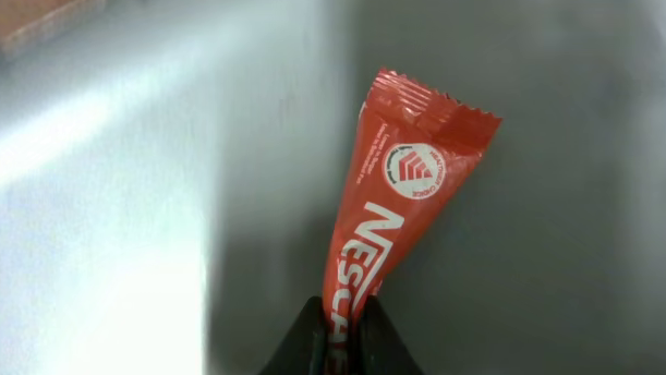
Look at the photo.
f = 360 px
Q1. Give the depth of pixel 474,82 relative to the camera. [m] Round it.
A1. 0.11 m

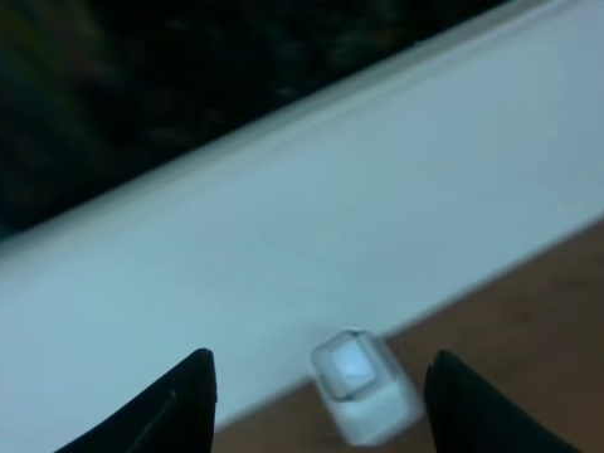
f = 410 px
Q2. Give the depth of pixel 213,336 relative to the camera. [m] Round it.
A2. 0.56 m

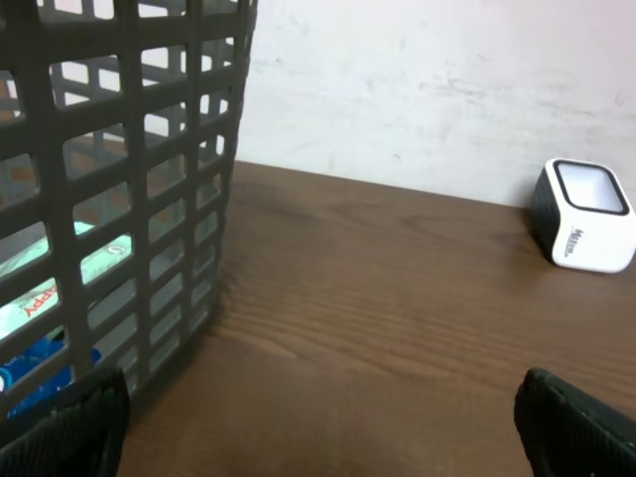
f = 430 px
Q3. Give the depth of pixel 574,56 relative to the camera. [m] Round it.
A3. 0.50 m

